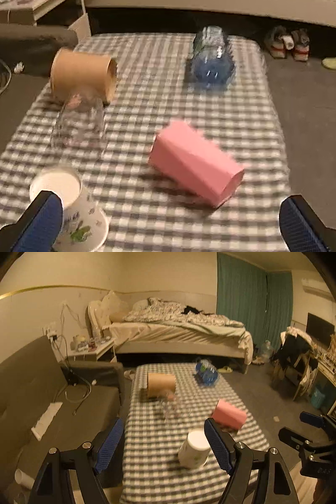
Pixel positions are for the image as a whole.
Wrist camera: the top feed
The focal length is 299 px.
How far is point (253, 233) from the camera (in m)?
0.295
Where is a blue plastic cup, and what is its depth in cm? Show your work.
Location: (211, 62)
Edges: (192, 56), (233, 59)
Apparent span = sqrt((233 - 192)^2 + (59 - 56)^2) = 41 px
Actual span: about 6.6 cm
Distance from the camera = focal length * actual span / apparent span = 299 * 6.6 / 41 = 48.1 cm
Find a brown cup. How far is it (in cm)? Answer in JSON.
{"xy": [83, 78], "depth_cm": 42.6}
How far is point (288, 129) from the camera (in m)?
1.144
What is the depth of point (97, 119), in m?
0.432
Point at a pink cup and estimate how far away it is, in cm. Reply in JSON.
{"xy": [196, 169], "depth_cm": 30.8}
